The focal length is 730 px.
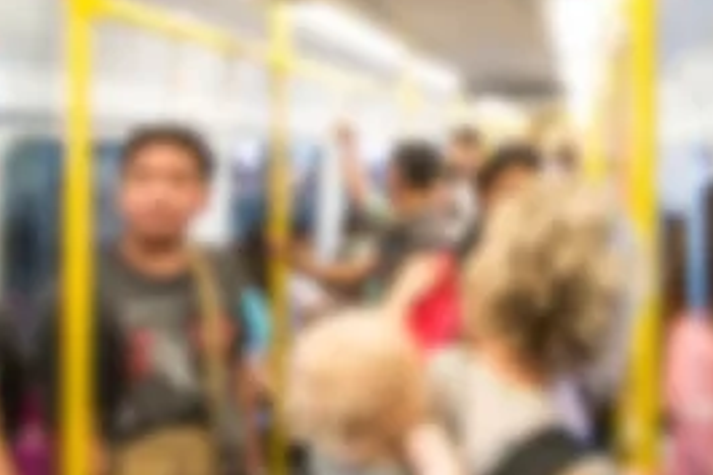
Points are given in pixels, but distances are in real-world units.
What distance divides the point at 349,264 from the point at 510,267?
2.30 meters

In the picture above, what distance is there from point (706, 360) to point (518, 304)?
556 millimetres

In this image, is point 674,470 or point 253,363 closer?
point 674,470

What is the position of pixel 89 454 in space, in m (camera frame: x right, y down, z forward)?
(-0.63, 0.51, 1.95)

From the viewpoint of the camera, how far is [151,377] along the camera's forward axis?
201cm

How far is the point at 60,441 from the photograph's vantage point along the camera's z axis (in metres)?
1.95

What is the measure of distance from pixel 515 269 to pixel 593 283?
0.43ft

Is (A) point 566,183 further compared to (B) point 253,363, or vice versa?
(B) point 253,363

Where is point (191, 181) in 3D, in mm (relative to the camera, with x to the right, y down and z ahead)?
(-438, -164, 2040)

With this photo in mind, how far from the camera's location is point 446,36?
5.81 m

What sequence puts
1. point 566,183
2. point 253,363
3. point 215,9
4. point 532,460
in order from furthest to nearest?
point 215,9, point 253,363, point 566,183, point 532,460

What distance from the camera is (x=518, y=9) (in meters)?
4.75

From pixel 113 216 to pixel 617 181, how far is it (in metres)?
1.53

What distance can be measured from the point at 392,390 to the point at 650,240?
614 mm

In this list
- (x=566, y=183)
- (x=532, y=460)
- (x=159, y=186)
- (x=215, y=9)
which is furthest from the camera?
(x=215, y=9)

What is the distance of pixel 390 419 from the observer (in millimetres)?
1152

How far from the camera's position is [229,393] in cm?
224

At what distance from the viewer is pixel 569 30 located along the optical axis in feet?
16.9

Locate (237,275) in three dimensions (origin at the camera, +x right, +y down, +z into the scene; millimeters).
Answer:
(-356, 101, 2342)

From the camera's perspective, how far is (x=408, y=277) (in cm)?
211

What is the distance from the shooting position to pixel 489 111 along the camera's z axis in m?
9.48

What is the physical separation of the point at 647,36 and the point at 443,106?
8.26 m

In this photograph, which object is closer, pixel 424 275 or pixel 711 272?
pixel 711 272
